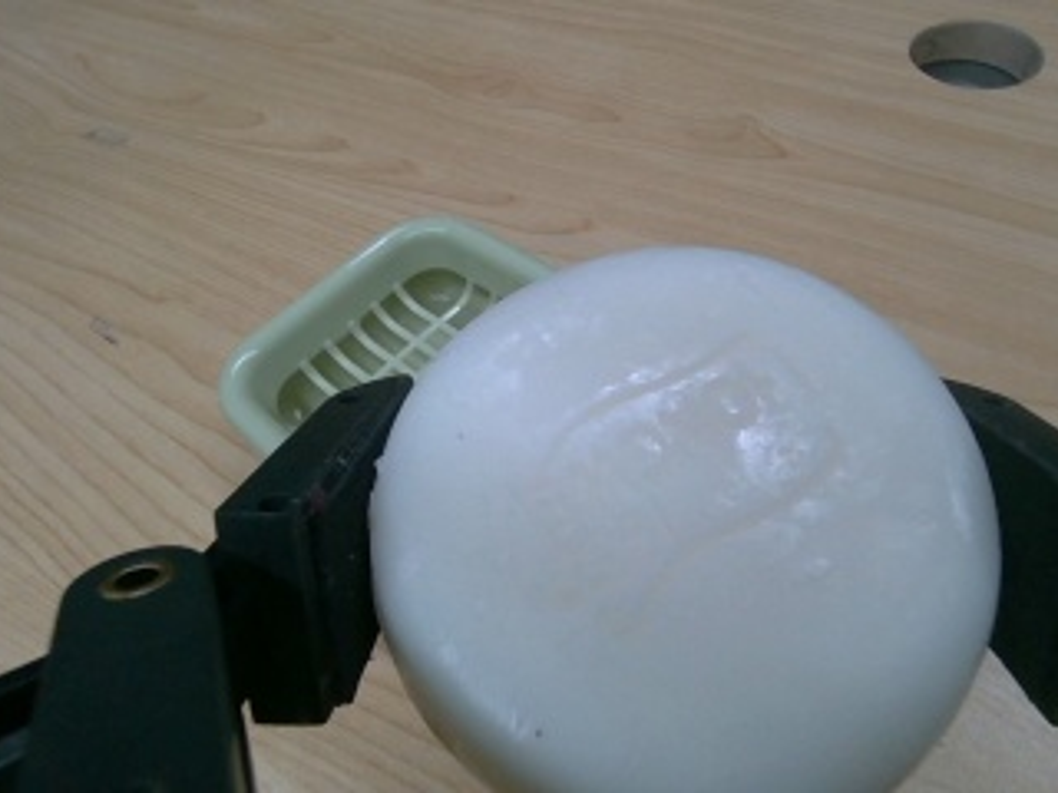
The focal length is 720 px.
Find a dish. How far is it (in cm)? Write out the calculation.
Pixel: (371, 338)
Opposite edges: (235, 428), (487, 236)
Apparent span = √((487 - 235)² + (428 - 236)²) = 317 px
Physical span ≈ 8.3 cm
Depth = focal length × physical span / apparent span = 720 × 8.3 / 317 = 18.9 cm
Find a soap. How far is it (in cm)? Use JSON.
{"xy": [689, 530], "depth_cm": 6.7}
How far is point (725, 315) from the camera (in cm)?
7.6
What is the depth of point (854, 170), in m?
0.254
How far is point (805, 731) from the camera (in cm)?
6.0
